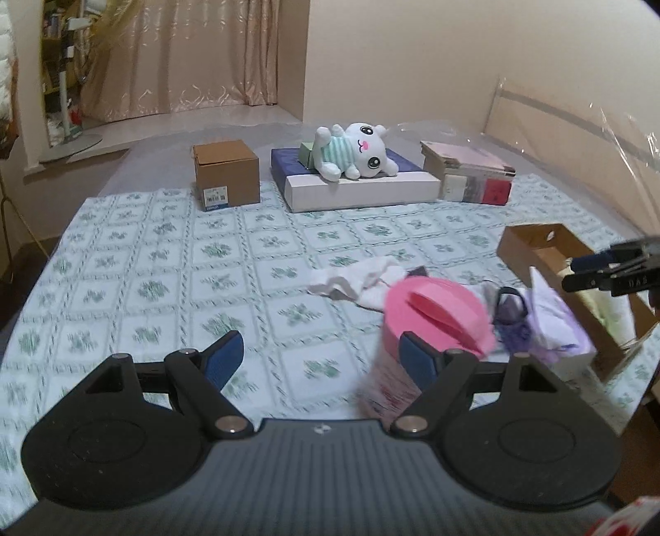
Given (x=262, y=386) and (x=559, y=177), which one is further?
(x=559, y=177)

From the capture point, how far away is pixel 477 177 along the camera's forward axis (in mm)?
703

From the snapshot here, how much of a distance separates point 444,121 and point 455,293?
165.2 cm

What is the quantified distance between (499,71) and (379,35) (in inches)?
35.11

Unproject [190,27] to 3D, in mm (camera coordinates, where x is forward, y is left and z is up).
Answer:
(1418, 843, 1495)

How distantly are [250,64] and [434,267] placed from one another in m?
1.859

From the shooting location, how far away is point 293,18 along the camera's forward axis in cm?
124.2

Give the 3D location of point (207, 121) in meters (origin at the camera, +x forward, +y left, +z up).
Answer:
(1.410, 0.598, 0.726)

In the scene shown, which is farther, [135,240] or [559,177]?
[559,177]

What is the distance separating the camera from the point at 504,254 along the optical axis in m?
0.516

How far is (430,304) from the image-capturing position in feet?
0.720

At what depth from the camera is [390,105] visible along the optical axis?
1.436 meters

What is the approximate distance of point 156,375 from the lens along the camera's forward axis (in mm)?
81

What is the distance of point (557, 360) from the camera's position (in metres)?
0.257

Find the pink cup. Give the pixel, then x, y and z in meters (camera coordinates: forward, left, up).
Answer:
(428, 326), at (0.215, -0.079, -0.048)

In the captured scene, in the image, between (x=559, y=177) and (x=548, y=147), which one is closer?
(x=559, y=177)

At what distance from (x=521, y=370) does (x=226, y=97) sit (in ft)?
7.180

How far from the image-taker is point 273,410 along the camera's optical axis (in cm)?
27.8
